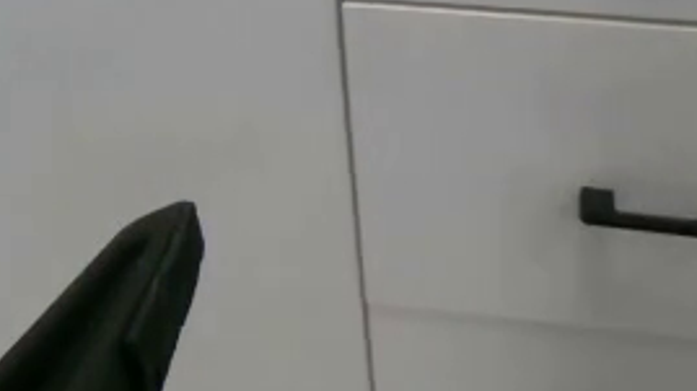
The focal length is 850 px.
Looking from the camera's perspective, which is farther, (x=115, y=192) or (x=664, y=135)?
(x=115, y=192)

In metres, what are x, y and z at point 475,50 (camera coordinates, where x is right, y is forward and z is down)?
(0.065, 0.433, -0.073)

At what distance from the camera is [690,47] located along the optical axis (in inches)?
15.81

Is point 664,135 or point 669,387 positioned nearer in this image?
point 664,135

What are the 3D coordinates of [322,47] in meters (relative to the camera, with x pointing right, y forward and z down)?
(-0.012, 0.455, -0.075)

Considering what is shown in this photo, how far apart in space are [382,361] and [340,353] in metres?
0.029

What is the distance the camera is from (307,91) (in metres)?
0.473

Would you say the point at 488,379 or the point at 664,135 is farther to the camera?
the point at 488,379

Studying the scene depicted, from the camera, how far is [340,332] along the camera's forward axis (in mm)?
574

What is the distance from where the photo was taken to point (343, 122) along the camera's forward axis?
1.567ft

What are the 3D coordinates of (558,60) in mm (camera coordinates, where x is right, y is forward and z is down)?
(105, 423, -67)

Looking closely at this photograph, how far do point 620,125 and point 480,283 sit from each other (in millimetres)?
138

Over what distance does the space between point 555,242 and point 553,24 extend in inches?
5.26

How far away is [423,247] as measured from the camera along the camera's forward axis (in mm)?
514

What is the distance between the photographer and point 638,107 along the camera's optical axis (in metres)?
0.426

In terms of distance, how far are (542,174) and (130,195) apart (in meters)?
0.255

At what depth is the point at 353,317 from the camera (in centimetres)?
56.3

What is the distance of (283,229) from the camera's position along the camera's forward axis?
1.752 feet

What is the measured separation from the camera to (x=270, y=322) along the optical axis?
58.5 centimetres

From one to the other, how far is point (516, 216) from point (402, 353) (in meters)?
0.144

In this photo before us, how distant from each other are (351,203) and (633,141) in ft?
0.550
